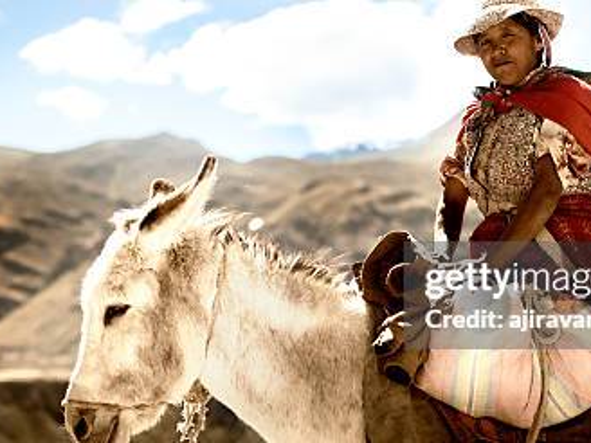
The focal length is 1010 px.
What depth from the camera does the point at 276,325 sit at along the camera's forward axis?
3.50 metres

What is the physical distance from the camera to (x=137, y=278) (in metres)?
3.35

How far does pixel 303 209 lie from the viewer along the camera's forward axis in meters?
37.0

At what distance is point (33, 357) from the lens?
2836 centimetres

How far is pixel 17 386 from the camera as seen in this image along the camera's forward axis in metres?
21.0

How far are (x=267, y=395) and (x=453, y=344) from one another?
66cm

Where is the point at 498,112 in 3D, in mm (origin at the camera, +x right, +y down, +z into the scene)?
(768, -413, 3804)

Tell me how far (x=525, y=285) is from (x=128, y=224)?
4.54 ft

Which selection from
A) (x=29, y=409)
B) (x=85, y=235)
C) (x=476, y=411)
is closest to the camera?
(x=476, y=411)

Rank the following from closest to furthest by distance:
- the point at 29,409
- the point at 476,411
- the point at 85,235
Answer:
1. the point at 476,411
2. the point at 29,409
3. the point at 85,235

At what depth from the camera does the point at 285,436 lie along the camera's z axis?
3.42 meters

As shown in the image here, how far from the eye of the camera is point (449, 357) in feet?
10.8

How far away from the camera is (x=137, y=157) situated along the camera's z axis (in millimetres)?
40559

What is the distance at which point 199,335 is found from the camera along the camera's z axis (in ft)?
11.2

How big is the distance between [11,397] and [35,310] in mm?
13856

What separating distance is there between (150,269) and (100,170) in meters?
38.1

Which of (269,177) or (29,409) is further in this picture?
(269,177)

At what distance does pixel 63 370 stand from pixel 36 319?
8.82 m

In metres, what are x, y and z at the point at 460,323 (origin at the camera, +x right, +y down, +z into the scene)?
(0.55, 0.34, 3.32)

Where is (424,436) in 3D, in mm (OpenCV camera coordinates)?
(426, 712, 3321)

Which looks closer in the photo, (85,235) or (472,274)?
(472,274)

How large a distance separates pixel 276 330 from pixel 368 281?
1.21 feet
